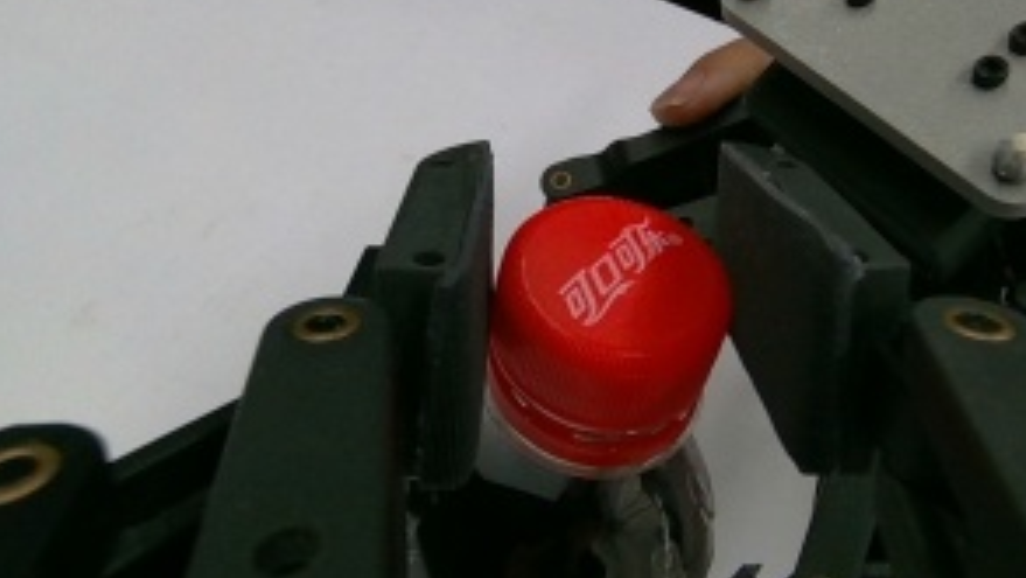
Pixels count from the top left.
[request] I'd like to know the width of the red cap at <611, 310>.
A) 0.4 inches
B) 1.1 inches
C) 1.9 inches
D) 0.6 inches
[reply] B) 1.1 inches
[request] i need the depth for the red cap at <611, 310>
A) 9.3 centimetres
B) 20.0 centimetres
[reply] A) 9.3 centimetres
